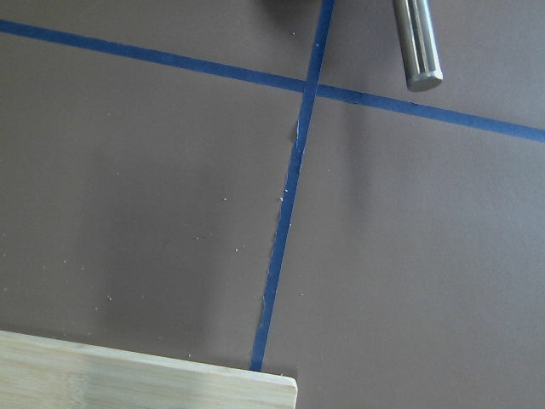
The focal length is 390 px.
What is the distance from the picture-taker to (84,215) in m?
0.33

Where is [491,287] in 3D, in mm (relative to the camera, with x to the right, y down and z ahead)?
(186, 72, 335)

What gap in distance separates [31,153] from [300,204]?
22.6 cm

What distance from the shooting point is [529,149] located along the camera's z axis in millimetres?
335

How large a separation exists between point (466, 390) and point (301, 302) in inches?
6.32

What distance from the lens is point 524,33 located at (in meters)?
0.34

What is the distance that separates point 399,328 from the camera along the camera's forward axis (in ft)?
1.09

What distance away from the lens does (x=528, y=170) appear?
1.099ft

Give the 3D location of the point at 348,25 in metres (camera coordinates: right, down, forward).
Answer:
(0.063, -0.149, 0.330)

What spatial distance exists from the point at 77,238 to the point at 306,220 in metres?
0.19

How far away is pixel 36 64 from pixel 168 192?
0.15 m

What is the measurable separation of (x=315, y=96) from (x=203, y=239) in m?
0.15

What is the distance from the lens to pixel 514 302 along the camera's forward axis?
13.20 inches

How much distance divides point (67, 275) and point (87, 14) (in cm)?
21.6

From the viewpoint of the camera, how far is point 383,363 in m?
0.33

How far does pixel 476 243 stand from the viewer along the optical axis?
33.4 cm

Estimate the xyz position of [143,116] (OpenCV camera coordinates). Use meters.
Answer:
(-0.108, -0.072, 0.326)

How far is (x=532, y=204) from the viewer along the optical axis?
0.34m
